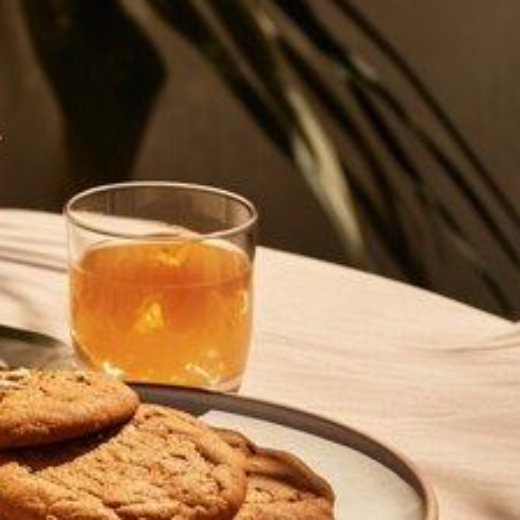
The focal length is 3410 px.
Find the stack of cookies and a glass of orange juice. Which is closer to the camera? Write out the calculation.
Stack of cookies: at (70, 486), depth ≈ 125.7 cm
Glass of orange juice: at (161, 282), depth ≈ 147.3 cm
Depths: 125.7 < 147.3
Answer: stack of cookies
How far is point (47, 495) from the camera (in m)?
1.25
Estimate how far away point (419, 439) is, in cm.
146.1
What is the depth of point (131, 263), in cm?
148.1
